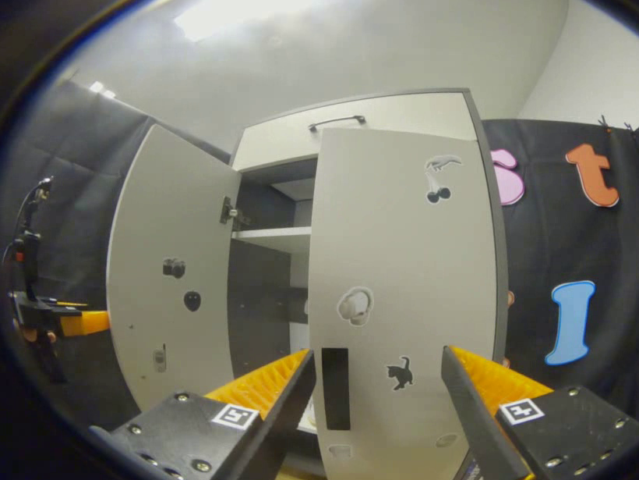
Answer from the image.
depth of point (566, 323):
42.0 cm
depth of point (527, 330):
49.5 cm
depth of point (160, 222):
33.9 cm
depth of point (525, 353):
48.1 cm
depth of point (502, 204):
60.8 cm
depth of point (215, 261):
45.2 cm
